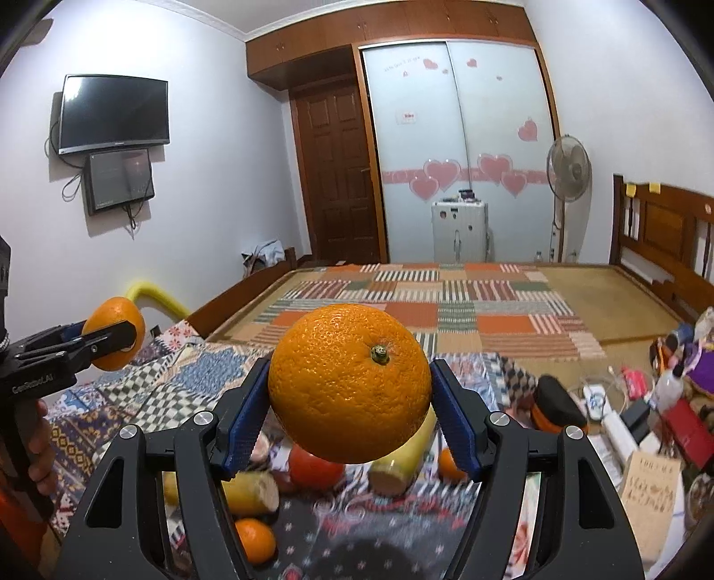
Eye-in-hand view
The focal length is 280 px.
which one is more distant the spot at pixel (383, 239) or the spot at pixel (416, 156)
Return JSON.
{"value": "spot at pixel (383, 239)"}
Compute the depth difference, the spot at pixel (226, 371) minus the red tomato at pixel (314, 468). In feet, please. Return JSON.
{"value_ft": 0.7}
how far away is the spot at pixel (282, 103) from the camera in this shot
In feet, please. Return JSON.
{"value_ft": 8.1}
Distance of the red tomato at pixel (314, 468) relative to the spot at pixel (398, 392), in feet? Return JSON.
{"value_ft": 0.5}
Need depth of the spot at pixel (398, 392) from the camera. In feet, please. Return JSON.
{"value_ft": 0.3}
